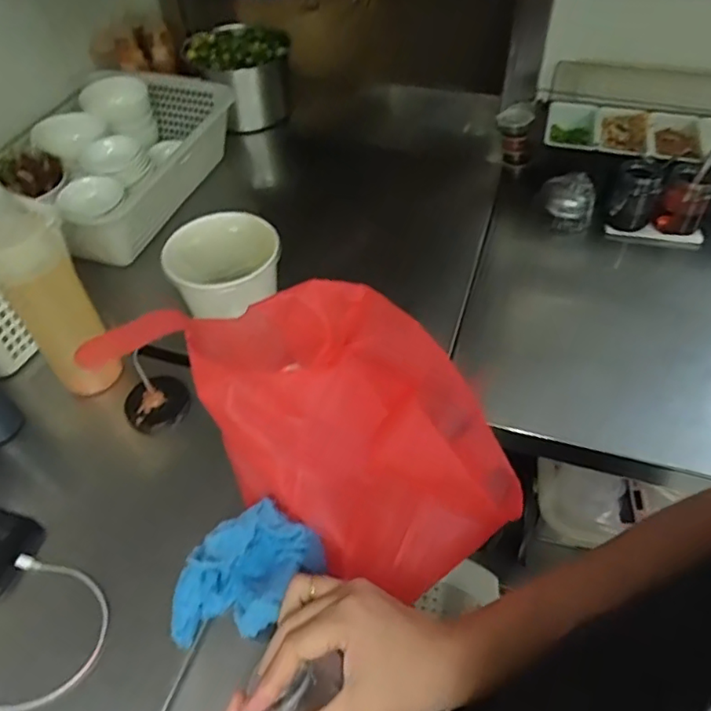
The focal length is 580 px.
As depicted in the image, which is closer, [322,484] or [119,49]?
[322,484]

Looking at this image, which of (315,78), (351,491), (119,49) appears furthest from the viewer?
(315,78)

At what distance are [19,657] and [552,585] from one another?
0.456 m

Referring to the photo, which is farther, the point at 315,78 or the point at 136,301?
the point at 315,78

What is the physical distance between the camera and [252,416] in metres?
0.445

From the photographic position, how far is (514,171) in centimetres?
94.2

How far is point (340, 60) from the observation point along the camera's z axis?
4.131 feet

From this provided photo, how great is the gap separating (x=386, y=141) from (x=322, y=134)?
134 mm

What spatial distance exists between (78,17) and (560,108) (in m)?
0.840

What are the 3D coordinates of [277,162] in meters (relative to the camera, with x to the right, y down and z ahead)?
(-0.159, -0.393, 1.185)

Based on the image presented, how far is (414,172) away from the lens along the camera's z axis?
1137 millimetres

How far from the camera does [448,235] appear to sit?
1230mm

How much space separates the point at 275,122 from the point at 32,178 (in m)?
0.512

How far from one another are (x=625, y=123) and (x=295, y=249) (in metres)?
0.747

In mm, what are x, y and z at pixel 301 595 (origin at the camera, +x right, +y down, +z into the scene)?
(-36, 161, 390)

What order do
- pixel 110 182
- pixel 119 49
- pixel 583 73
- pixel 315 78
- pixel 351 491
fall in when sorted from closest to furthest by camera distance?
pixel 351 491 → pixel 110 182 → pixel 583 73 → pixel 119 49 → pixel 315 78

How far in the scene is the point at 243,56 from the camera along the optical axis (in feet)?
3.349

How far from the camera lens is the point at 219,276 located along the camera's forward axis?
0.690 meters

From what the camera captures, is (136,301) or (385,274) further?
(385,274)

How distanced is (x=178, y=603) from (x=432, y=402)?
28.5cm

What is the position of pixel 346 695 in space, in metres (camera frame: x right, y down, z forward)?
(-0.005, 0.199, 0.340)

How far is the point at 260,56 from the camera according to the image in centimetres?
103.3

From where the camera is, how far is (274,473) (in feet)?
1.501
